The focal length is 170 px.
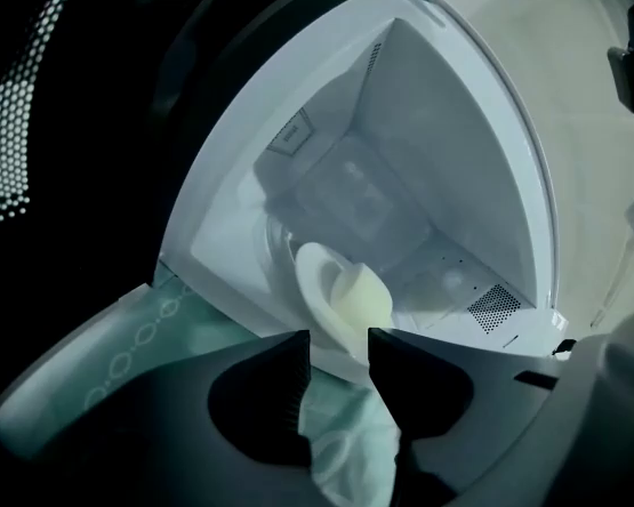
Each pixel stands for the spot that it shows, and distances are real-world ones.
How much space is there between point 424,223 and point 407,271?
0.368 feet

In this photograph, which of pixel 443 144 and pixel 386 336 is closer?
pixel 386 336

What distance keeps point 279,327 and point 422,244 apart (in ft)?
1.14

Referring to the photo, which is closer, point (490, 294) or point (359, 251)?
point (490, 294)

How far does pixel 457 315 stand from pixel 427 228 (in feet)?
0.67

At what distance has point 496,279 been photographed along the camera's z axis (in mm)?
169

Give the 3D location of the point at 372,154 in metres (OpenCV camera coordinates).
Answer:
(0.103, -0.188, 0.289)

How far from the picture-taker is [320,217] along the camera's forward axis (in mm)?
348

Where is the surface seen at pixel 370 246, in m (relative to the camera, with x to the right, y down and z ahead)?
(0.117, -0.016, 0.366)

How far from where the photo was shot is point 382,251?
1.205 ft

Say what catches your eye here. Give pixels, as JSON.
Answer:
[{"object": "white plate", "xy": [314, 292]}]

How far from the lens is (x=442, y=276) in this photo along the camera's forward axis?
0.816ft

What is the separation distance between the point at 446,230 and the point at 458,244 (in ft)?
0.12

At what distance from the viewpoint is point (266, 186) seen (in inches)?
8.14

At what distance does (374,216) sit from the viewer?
341 mm

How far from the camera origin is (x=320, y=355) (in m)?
0.13

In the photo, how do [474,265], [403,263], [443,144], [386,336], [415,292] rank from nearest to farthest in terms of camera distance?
1. [386,336]
2. [443,144]
3. [474,265]
4. [415,292]
5. [403,263]

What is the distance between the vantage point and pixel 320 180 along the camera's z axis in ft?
1.05
